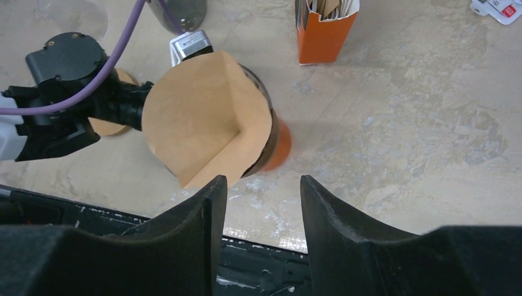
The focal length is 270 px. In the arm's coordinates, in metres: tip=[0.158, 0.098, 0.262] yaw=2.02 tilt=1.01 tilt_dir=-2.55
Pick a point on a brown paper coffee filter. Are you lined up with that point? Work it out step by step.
Brown paper coffee filter: at (207, 117)
Where the gripper would land if lowered vertically: (302, 178)
Error right in the picture ≈ -0.062 m
Error up in the picture ≈ 0.052 m
Picture right, in the arm's axes = (cos(yaw), sin(yaw)) = (cos(2.02), sin(2.02)) = (-0.434, 0.901)
Picture up, in the arm's axes = (-sin(yaw), cos(yaw)) = (-0.901, -0.434)
Move = error right * picture right + error up * picture up = -0.062 * (-0.434, 0.901) + 0.052 * (-0.901, -0.434) = (-0.020, -0.078) m
Goal = tip + move = (0.158, 0.098) + (-0.020, -0.078) = (0.138, 0.020) m
Distance to move = sqrt((-0.020)^2 + (-0.078)^2) = 0.081 m
Lined up (within 0.02 m)? 0.081 >= 0.02, so no
